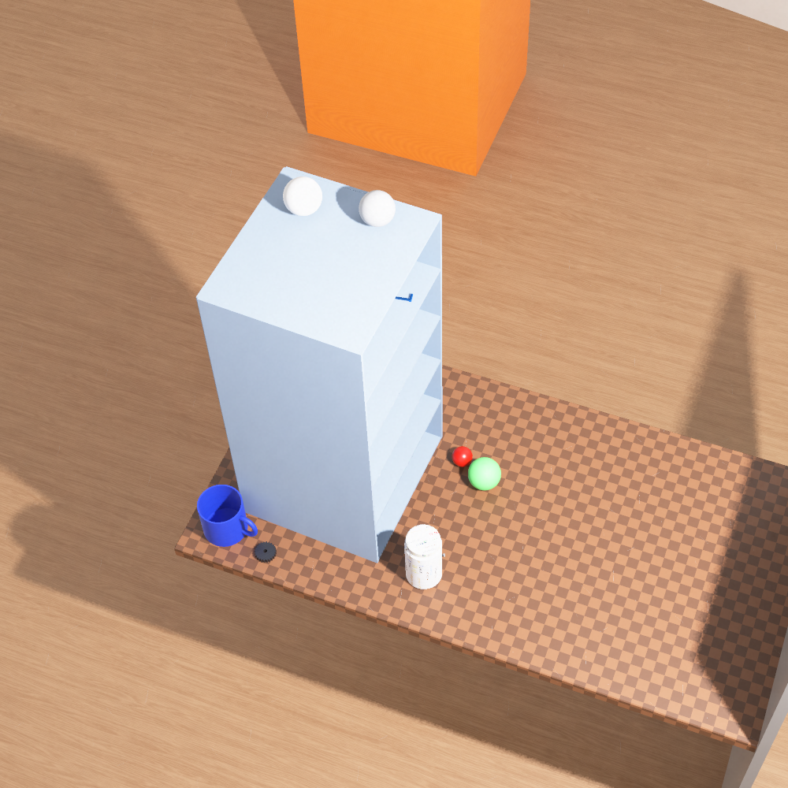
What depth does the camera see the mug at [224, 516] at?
2.90 meters.

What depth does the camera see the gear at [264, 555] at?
2.84 meters.

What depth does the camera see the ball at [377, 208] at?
2.39 meters.

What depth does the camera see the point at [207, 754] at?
3.37 meters.

